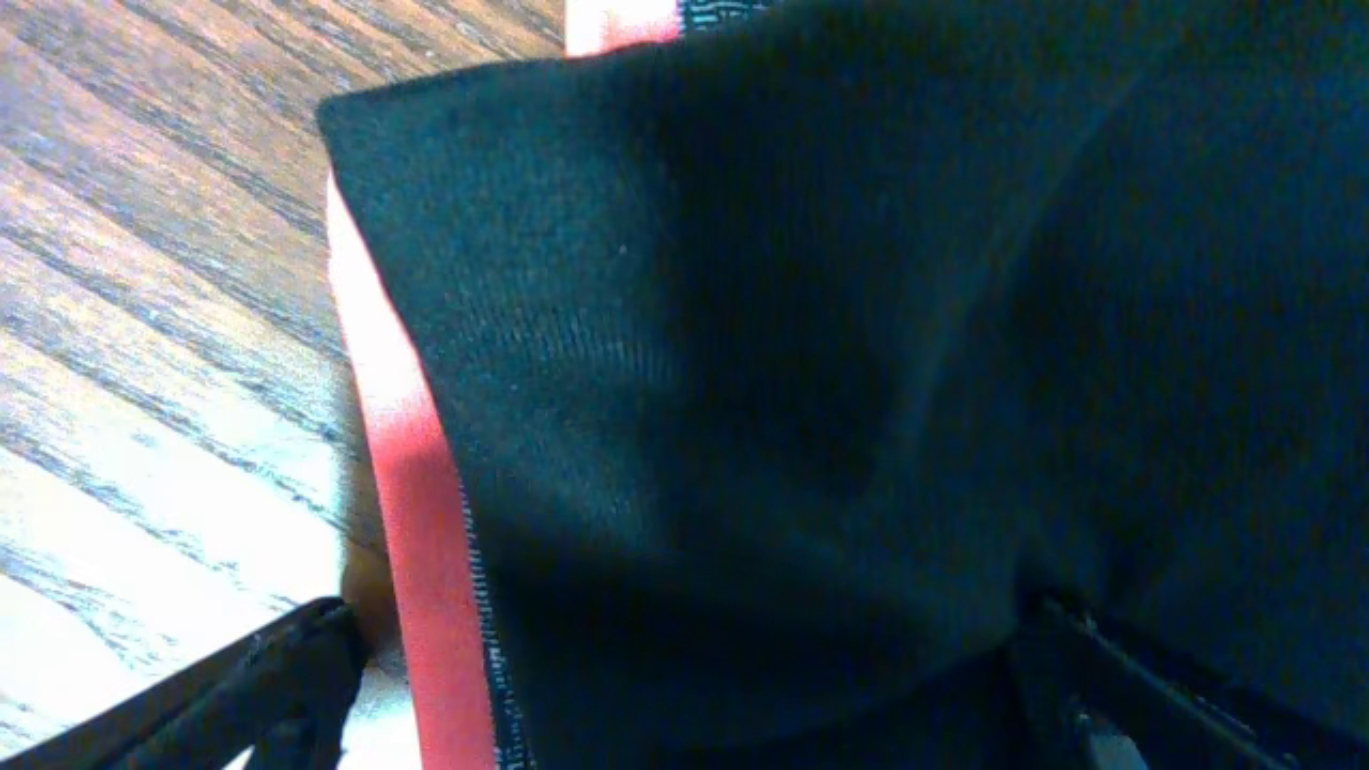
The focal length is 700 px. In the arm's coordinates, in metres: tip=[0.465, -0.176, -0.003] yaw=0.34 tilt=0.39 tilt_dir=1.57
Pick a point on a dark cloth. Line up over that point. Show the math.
Dark cloth: at (878, 281)
Where the gripper would land: (683, 630)
Gap right in the image: about 0.025 m
Gap up in the image: about 0.049 m
Image right, in the arm's axes = (cos(yaw), sin(yaw)) = (cos(0.34), sin(0.34)) = (0.943, 0.333)
Image up, in the arm's axes = (-sin(yaw), cos(yaw)) = (-0.333, 0.943)
Move = gap right * image right + gap up * image up = 0.025 * (0.943, 0.333) + 0.049 * (-0.333, 0.943) = (0.007, 0.055) m
New position = tip + move = (0.465, -0.176) + (0.007, 0.055) = (0.472, -0.121) m
Length of the move = sqrt(0.007^2 + 0.055^2) = 0.055 m
Already lined up (within 0.02 m)? 0.055 >= 0.02, so no
